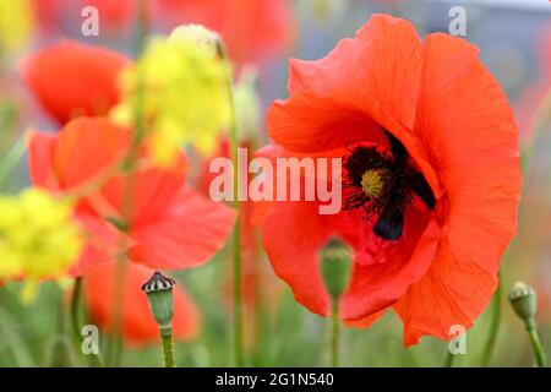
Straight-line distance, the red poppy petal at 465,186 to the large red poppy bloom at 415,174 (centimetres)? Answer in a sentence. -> In the real scene, the red poppy petal at 465,186 and the large red poppy bloom at 415,174 are separated by 4.4 centimetres, point to point.
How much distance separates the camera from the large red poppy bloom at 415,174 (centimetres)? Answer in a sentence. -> The range from the camera to the large red poppy bloom at 415,174 is 48.9 centimetres.
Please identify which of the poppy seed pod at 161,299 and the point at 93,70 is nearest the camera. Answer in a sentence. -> Of the poppy seed pod at 161,299 and the point at 93,70, the camera is closer to the poppy seed pod at 161,299.
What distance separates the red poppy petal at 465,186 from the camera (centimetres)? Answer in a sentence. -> Seen from the camera, the red poppy petal at 465,186 lies at a depth of 44.6 centimetres.
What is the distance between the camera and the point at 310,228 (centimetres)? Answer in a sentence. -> Measured from the camera, the point at 310,228 is 47.7 centimetres away.
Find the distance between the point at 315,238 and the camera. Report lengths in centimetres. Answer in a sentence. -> Along the camera's viewing axis, the point at 315,238 is 47.5 centimetres out.
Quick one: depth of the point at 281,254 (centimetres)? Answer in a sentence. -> From where the picture was taken, the point at 281,254 is about 46.6 centimetres away.
